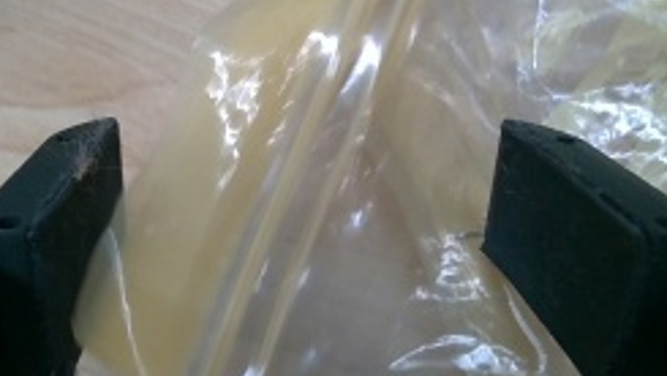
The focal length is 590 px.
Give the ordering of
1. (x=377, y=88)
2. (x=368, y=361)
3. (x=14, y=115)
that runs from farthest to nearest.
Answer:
(x=14, y=115) → (x=377, y=88) → (x=368, y=361)

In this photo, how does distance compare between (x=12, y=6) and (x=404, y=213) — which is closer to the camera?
(x=404, y=213)

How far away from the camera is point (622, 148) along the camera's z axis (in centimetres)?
11.1

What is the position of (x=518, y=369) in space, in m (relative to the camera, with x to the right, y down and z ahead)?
(0.026, 0.026, 0.091)

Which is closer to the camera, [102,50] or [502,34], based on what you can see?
[502,34]

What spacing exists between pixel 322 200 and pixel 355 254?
1.1 cm

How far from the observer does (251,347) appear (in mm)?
92

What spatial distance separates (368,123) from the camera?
11.2cm

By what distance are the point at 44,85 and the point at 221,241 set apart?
83mm

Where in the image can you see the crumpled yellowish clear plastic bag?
(447, 170)

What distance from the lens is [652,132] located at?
0.11 m

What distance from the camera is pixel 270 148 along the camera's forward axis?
0.356ft

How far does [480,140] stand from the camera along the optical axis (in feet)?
0.37

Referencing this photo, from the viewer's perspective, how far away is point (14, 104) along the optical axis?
14.5cm

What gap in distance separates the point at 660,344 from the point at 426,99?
60mm

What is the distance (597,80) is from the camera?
4.74 inches

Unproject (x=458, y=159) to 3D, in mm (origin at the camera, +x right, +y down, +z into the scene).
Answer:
(22, -5, 110)
